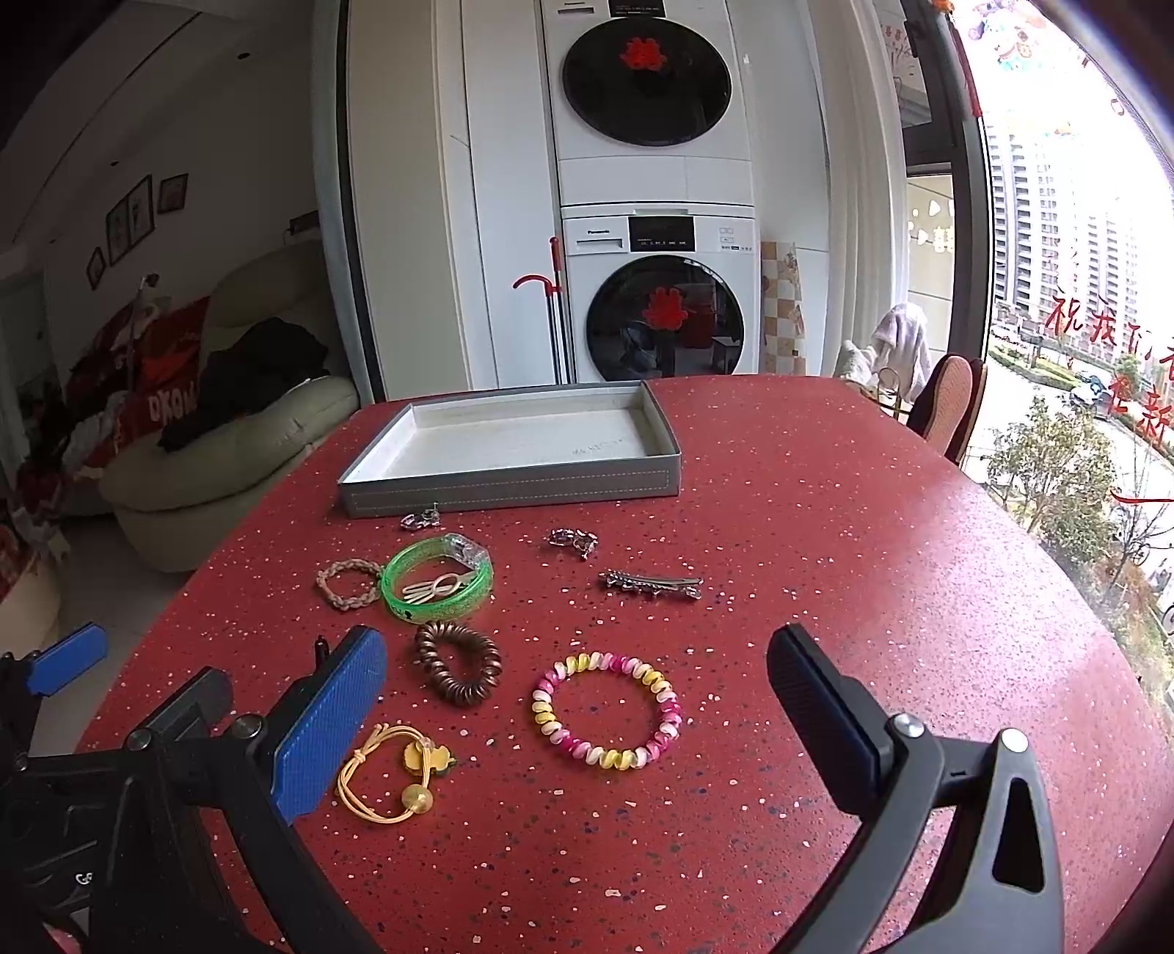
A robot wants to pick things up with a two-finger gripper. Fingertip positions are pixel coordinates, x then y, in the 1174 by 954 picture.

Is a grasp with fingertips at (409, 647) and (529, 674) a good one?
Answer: Yes

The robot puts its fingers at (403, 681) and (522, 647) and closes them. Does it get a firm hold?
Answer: Yes

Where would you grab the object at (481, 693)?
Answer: [[413, 688], [510, 642]]

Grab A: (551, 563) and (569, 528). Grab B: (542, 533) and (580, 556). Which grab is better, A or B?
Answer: A

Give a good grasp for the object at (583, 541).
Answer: [[564, 577], [579, 525]]

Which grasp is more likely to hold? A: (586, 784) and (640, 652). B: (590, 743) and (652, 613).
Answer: A

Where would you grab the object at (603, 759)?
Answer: [[579, 780], [637, 652]]

